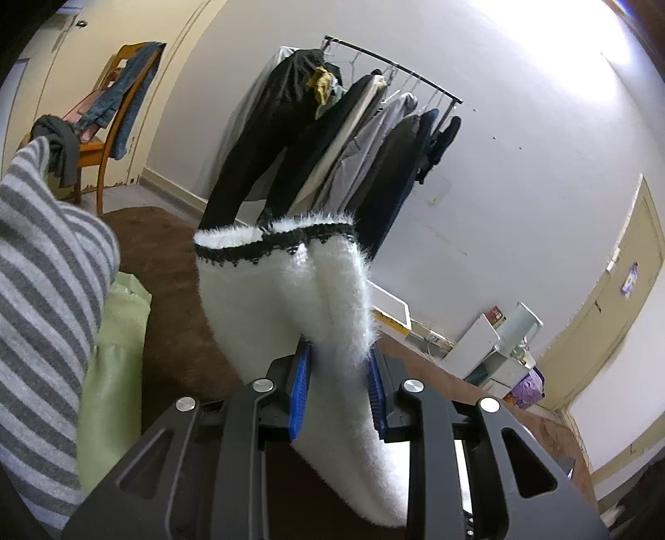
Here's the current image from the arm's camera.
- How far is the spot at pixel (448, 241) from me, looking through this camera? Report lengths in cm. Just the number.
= 116.8
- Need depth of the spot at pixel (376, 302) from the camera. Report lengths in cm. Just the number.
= 116.0
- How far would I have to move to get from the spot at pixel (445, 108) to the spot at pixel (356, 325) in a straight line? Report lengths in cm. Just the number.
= 100.7
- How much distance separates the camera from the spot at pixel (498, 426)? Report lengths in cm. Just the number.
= 5.1
